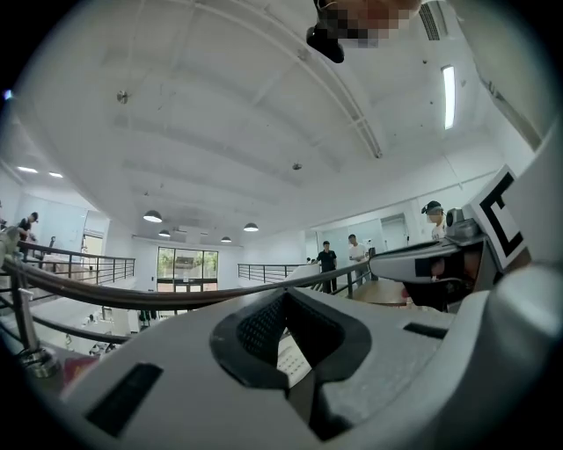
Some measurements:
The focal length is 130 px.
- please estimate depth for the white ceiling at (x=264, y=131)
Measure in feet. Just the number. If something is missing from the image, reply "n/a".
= 8.3
